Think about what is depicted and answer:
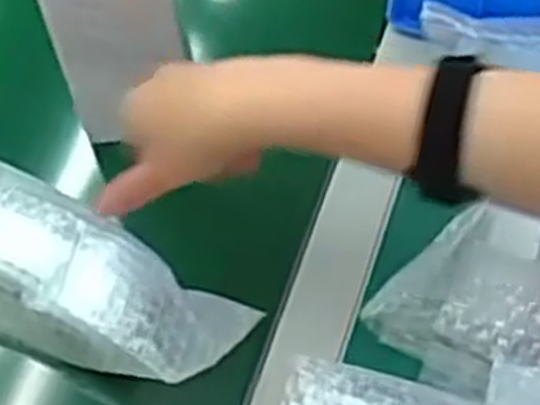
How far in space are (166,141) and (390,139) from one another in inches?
4.38

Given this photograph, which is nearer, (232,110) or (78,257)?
(232,110)

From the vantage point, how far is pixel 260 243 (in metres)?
0.747

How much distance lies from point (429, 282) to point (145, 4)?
215 millimetres

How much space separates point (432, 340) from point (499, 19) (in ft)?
0.713

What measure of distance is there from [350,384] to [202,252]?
0.218m

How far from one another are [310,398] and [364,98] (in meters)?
0.170

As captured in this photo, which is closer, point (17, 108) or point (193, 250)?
point (193, 250)

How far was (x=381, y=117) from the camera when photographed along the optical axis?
471 mm

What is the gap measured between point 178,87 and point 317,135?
0.246 feet

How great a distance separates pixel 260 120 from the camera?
0.487m

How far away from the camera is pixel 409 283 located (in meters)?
0.592

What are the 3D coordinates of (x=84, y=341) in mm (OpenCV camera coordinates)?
(-100, 75, 574)

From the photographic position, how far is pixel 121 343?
545 millimetres

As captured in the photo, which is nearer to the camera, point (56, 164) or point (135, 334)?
point (135, 334)

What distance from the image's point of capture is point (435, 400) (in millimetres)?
542

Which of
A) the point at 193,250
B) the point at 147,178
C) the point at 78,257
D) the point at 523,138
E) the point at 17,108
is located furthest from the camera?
the point at 17,108

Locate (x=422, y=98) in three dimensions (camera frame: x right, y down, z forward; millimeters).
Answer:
(68, -46, 466)

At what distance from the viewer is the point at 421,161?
47.2cm

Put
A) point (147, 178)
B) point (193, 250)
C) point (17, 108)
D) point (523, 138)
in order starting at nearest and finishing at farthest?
point (523, 138), point (147, 178), point (193, 250), point (17, 108)

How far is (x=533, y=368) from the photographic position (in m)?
0.539

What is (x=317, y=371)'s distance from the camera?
1.834 feet

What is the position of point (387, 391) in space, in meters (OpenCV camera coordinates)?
(0.061, 0.099, 0.547)
